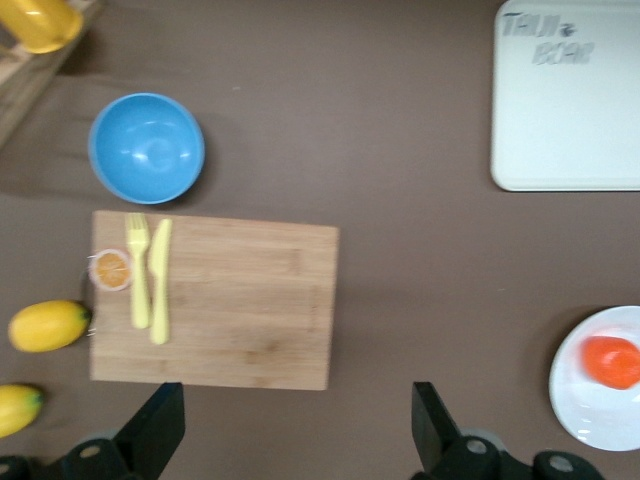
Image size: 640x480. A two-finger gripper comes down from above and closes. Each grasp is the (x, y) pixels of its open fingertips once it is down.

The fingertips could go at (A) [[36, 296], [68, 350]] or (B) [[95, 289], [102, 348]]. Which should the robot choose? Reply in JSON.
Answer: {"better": "A", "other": "misses"}

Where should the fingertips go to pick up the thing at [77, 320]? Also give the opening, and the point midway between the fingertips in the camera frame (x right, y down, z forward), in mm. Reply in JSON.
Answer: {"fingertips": [[37, 294], [70, 351]], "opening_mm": 88, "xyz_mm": [-359, 105, 513]}

